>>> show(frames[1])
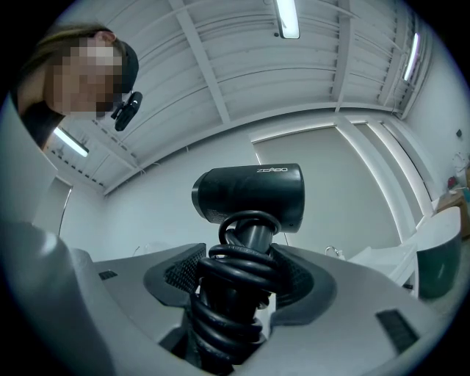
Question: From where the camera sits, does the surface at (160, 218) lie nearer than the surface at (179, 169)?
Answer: yes

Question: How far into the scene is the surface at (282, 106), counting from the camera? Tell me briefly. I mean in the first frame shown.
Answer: Approximately 4.4 ft.

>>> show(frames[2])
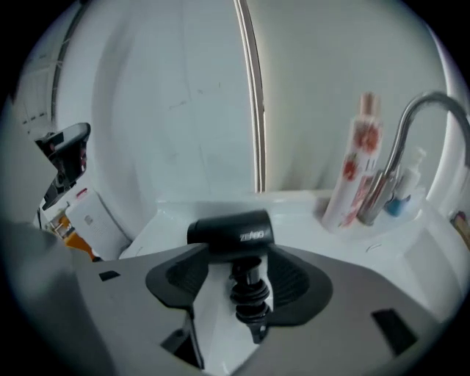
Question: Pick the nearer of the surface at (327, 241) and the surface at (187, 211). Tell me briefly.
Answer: That's the surface at (327, 241).

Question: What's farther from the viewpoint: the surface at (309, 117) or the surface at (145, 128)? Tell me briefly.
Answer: Looks like the surface at (309, 117).

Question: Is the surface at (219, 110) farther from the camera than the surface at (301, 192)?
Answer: no

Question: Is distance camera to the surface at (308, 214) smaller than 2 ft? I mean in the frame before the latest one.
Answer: no

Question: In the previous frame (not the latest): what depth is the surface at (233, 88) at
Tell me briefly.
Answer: Estimated at 3.8 ft.

